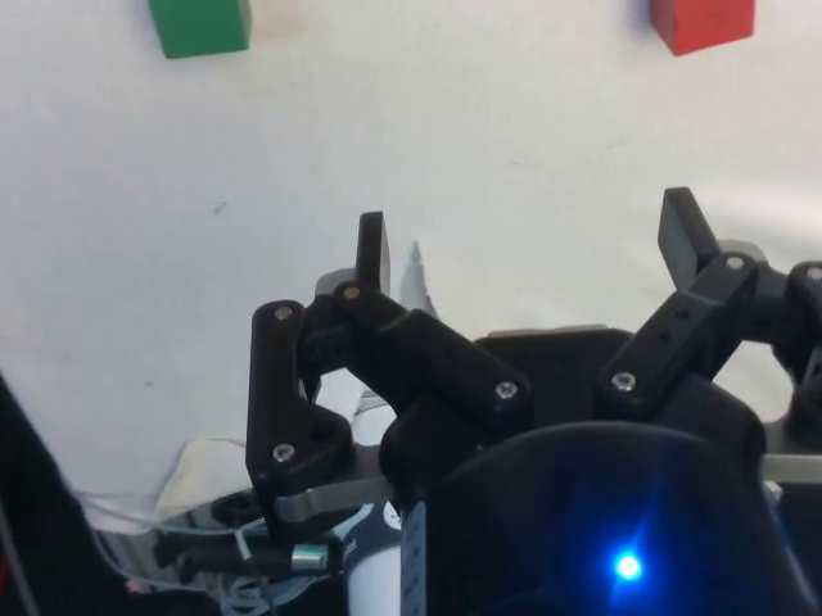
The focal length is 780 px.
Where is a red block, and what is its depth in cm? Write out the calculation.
Pixel: (700, 22)
Opposite edges: (654, 28), (754, 28)
Apparent size = 754 - 654 = 100 px
Physical size ≈ 5.9 cm
Distance = focal length × physical size / apparent size = 780 × 5.9 / 100 = 46.0 cm
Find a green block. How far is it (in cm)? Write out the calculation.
Pixel: (199, 27)
Opposite edges: (156, 29), (251, 29)
Apparent size = 251 - 156 = 95 px
Physical size ≈ 5.2 cm
Distance = focal length × physical size / apparent size = 780 × 5.2 / 95 = 42.7 cm
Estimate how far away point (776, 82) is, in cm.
56.0
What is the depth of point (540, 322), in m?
0.705
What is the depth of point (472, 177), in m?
0.591
